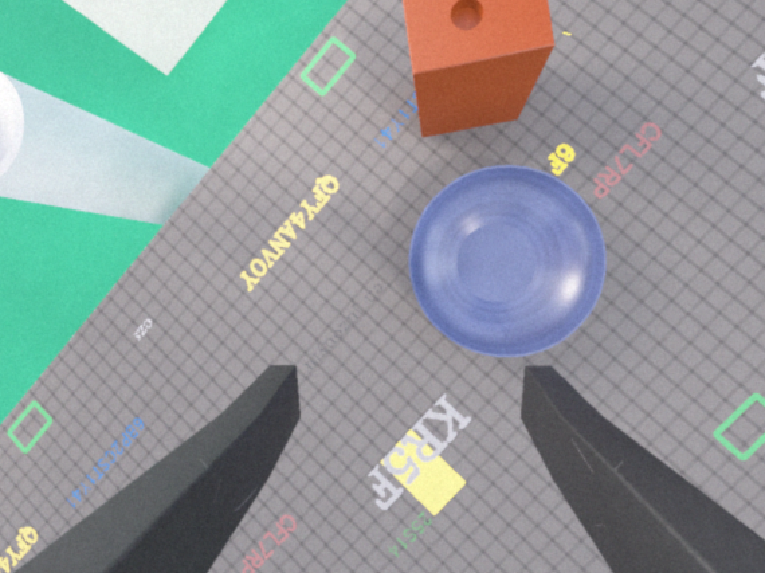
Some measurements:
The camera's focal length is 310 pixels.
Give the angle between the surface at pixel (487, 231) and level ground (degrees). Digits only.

2

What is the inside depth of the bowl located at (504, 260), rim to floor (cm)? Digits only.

2.6

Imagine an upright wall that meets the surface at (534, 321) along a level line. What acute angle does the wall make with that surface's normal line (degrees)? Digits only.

37

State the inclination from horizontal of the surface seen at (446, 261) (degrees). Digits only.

27

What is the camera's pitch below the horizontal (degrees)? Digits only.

79

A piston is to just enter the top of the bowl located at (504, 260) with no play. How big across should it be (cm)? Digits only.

10.4

